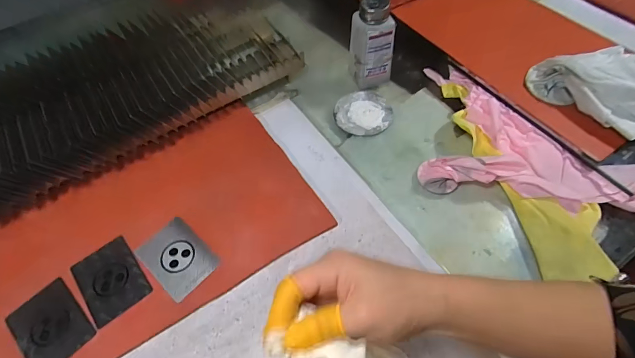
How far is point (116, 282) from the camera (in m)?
0.389
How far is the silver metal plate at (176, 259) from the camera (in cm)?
40.4
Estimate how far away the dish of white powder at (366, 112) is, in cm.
52.3
